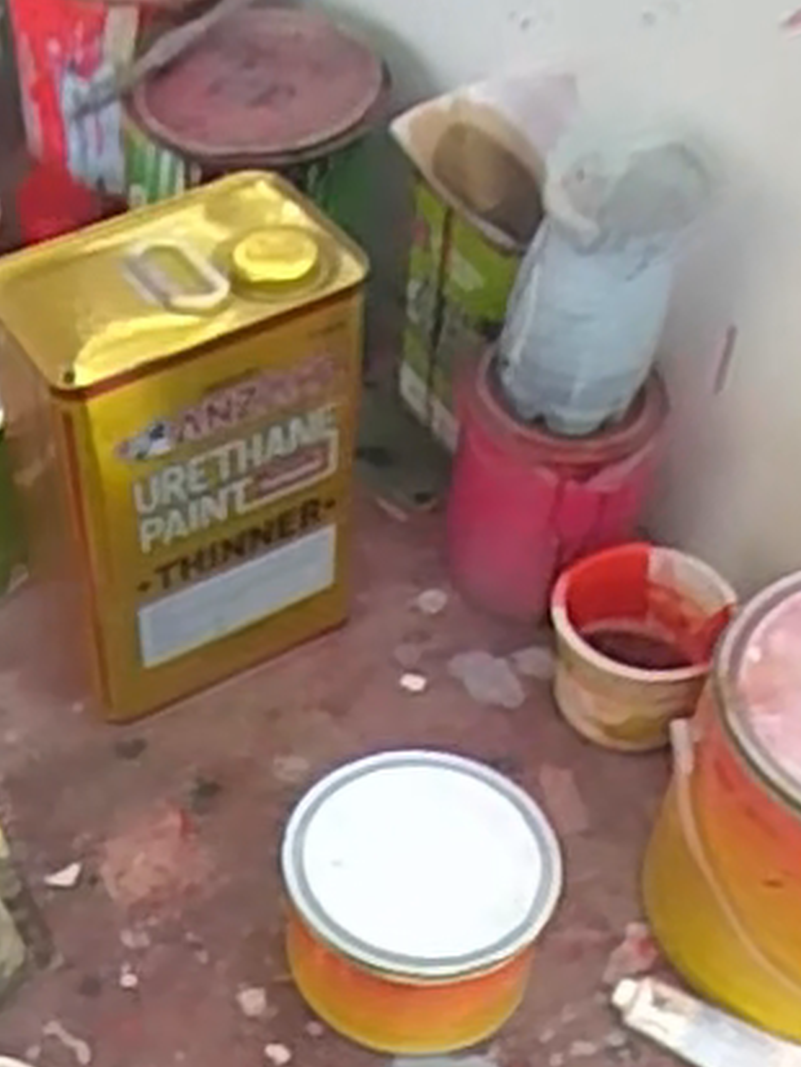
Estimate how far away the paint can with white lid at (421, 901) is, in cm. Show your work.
Edge pixels: (421, 749), (421, 1056)
Real size ≈ 14.3 cm
Apparent size = 1056 - 749 = 307 px
Focal length ≈ 1590 px
Distance = focal length · real size / apparent size = 1590 · 14.3 / 307 = 74.1 cm
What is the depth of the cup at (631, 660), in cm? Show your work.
Edge pixels: (641, 542), (641, 753)
Real size ≈ 11.2 cm
Apparent size = 753 - 542 = 211 px
Distance = focal length · real size / apparent size = 1590 · 11.2 / 211 = 84.4 cm
